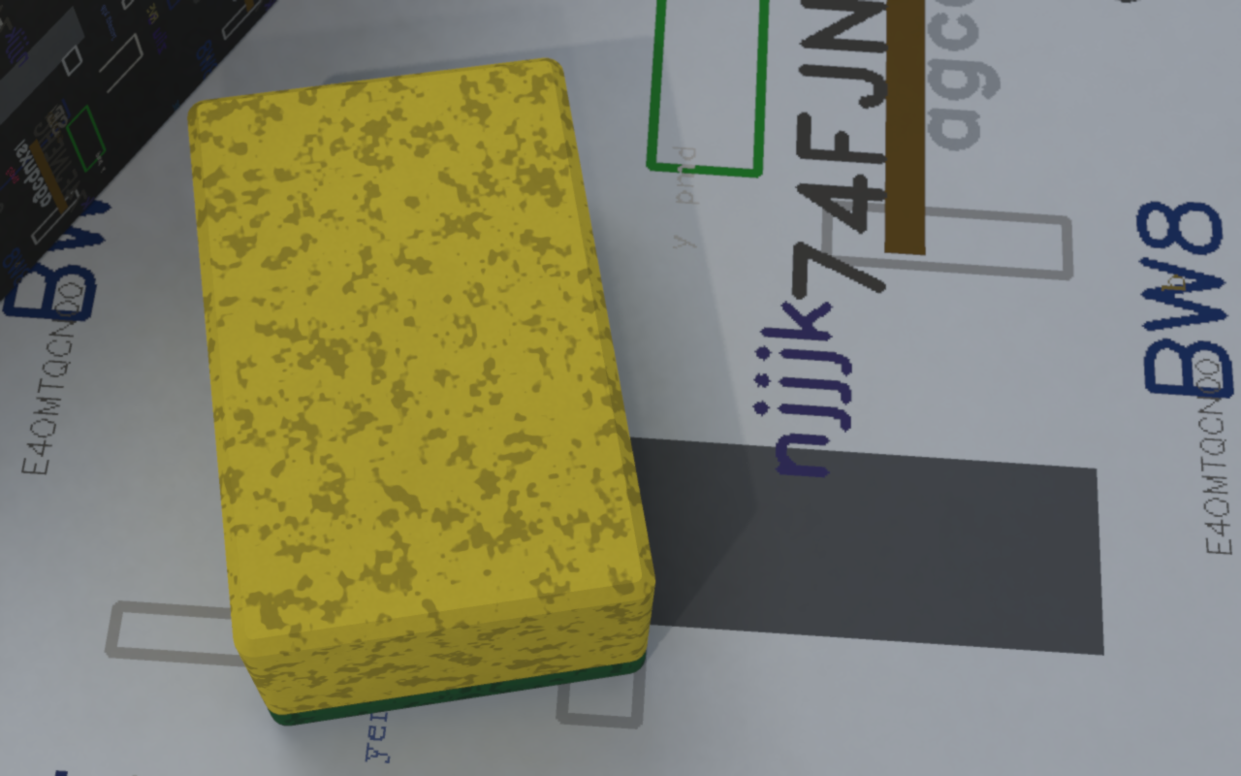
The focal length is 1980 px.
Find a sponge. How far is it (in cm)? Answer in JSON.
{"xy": [415, 394], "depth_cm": 29.3}
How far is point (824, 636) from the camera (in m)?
0.322
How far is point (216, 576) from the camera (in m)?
0.323
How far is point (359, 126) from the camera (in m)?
0.312
